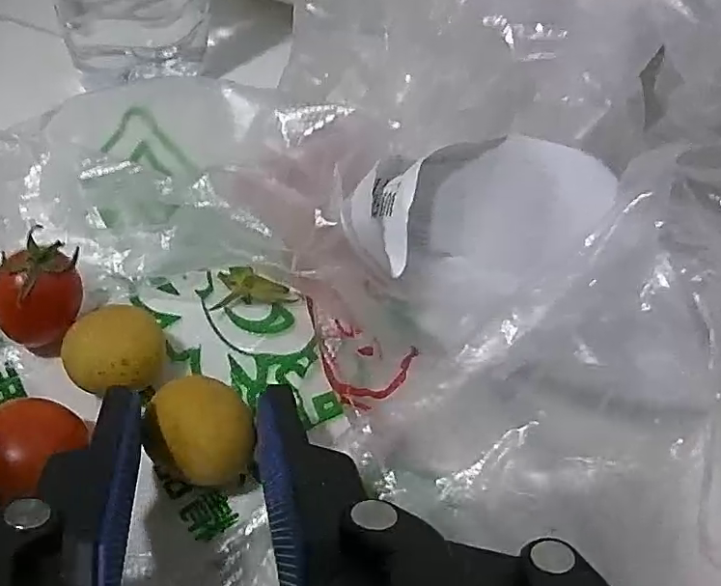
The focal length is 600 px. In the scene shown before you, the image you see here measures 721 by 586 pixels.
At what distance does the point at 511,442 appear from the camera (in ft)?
0.40

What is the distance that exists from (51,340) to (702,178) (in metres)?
0.16

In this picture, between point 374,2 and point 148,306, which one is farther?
point 148,306

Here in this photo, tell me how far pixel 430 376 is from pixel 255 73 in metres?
0.18

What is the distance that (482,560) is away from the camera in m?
0.08

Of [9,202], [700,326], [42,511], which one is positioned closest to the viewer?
[42,511]

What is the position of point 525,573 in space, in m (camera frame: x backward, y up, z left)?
(-0.075, -0.039, -0.025)

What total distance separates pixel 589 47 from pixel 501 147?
0.03m

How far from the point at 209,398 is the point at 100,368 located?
3.3 cm

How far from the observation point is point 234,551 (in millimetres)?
124

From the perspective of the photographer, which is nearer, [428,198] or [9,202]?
[428,198]

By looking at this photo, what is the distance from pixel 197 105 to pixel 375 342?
8.5cm

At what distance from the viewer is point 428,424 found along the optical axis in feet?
0.40

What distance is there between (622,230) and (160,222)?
0.388ft

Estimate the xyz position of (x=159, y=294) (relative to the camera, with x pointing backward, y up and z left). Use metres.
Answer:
(-0.166, -0.001, 0.058)

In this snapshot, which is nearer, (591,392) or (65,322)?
(591,392)

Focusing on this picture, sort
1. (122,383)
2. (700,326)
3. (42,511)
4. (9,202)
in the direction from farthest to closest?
(9,202), (122,383), (700,326), (42,511)

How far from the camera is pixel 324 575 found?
75mm

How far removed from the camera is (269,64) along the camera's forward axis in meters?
0.26

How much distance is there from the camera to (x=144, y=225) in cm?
15.8

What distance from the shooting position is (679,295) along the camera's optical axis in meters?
0.11

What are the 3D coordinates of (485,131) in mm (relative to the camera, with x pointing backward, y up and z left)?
(-127, 34, -29)

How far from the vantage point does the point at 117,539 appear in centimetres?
7.8
